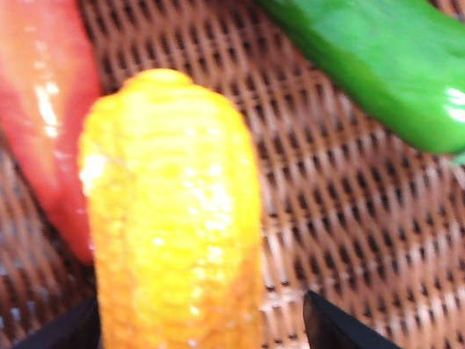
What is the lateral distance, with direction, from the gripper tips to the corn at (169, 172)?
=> left by 0.009 m
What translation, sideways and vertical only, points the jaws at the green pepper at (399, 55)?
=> right by 0.052 m; up by 0.072 m
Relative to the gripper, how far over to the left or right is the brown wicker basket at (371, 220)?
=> right by 0.057 m
